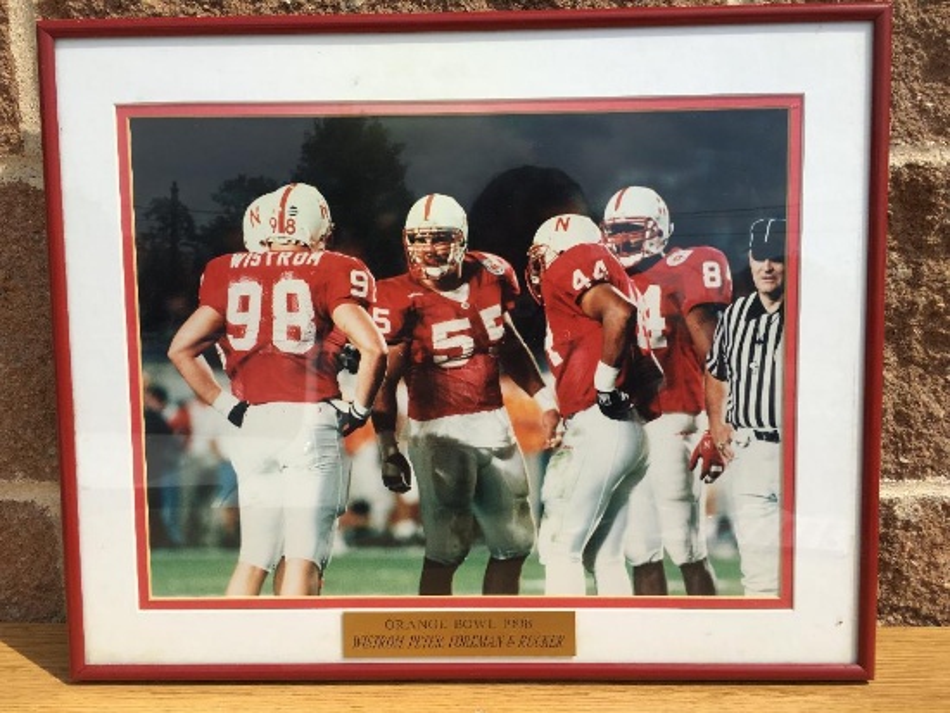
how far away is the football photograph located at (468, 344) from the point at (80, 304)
0.205m
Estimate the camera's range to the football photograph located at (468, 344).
0.707m
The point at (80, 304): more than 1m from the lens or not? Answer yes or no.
no
